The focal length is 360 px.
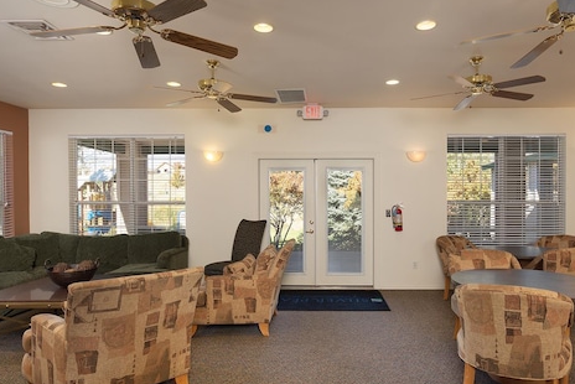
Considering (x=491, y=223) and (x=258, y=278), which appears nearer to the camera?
(x=258, y=278)

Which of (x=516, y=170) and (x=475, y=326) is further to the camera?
(x=516, y=170)

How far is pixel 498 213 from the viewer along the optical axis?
539 centimetres

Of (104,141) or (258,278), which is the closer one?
(258,278)

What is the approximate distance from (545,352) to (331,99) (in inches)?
161

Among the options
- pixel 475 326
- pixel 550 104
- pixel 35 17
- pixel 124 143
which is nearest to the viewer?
pixel 475 326

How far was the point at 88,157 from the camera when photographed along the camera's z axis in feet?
20.2

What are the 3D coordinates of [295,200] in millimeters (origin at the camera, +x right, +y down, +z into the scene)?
(150, 137, 5749)

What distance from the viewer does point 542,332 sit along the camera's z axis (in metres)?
1.87

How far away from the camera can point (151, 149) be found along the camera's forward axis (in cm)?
605

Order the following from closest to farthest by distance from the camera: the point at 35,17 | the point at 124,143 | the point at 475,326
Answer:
the point at 475,326 < the point at 35,17 < the point at 124,143

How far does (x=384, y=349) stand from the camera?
10.6 feet

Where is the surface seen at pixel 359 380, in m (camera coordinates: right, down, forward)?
(0.57, 1.47, 2.71)

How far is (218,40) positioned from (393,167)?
10.7ft

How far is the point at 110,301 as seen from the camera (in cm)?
219

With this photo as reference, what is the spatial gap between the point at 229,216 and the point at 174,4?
3.94m

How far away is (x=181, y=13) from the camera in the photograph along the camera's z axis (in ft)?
7.35

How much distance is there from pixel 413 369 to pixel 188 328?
5.94ft

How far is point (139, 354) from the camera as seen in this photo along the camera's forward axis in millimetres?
2375

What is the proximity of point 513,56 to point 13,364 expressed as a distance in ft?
17.6

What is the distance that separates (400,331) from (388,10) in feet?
10.0

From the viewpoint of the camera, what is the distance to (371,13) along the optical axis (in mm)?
2802

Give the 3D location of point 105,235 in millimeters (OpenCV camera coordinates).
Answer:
(-2670, 670, 5675)
